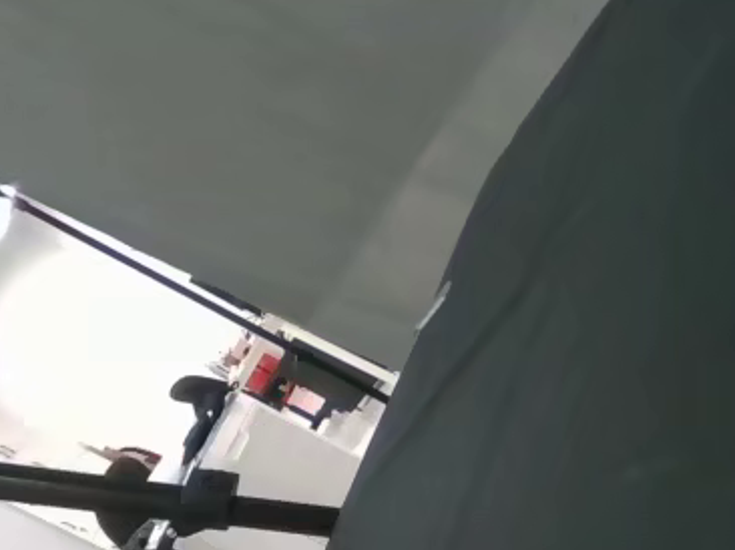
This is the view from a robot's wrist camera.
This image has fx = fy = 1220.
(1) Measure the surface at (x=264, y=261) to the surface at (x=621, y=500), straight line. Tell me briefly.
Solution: roughly 7.0 feet
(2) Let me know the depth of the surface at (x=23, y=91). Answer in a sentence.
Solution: It's about 7.1 feet away.
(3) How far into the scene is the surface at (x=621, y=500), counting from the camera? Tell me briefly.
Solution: 1.0 feet or so.
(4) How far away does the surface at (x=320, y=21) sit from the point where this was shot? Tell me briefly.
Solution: 6.3 feet from the camera.
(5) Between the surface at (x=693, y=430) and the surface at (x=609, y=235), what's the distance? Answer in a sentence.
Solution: It comes to 0.6 feet.
